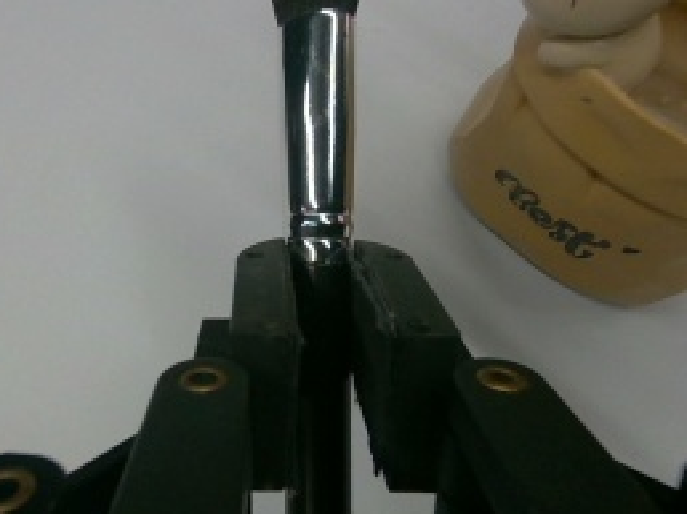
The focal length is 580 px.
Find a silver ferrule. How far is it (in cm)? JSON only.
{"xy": [315, 33], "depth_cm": 8.6}
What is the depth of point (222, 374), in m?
0.07
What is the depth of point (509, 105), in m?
0.14
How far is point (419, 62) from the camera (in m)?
0.21
